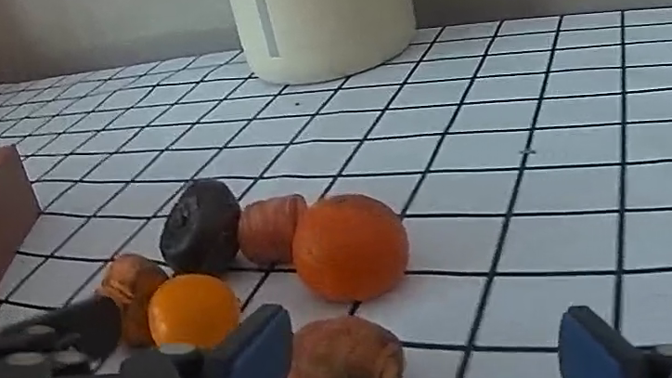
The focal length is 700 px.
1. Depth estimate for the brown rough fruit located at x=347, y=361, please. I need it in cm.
19.0 cm.
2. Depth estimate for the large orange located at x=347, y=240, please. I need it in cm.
24.3 cm.
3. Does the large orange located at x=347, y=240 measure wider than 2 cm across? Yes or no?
Yes.
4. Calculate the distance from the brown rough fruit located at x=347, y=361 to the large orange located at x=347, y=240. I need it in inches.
2.4 in.
